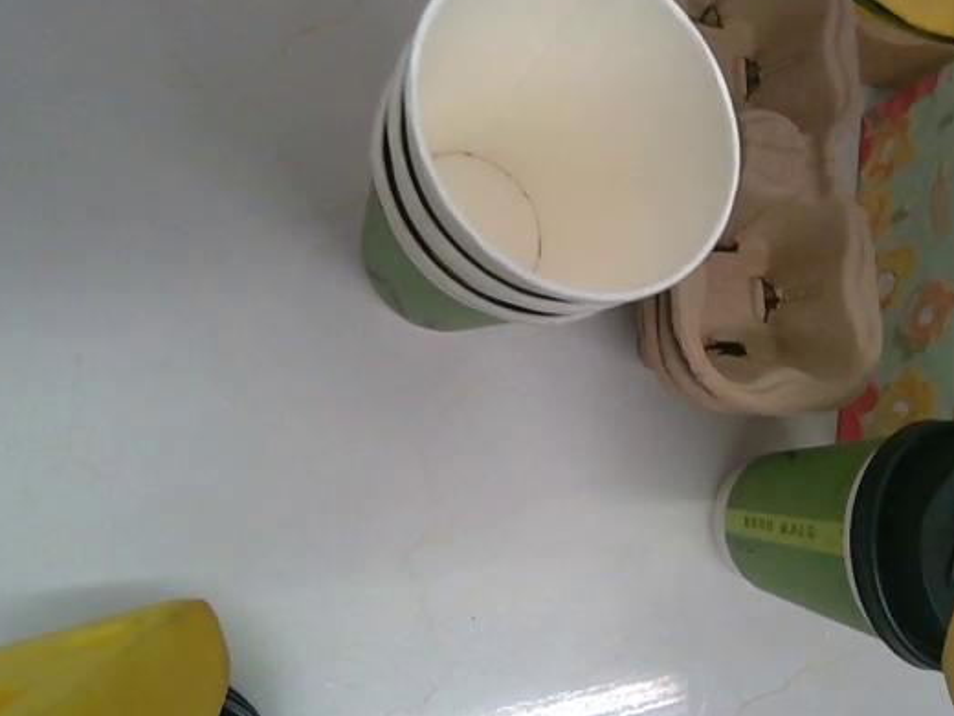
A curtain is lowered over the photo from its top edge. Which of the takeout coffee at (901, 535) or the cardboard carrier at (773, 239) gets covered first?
the cardboard carrier
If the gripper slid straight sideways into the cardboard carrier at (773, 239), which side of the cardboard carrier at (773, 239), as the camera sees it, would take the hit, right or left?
left
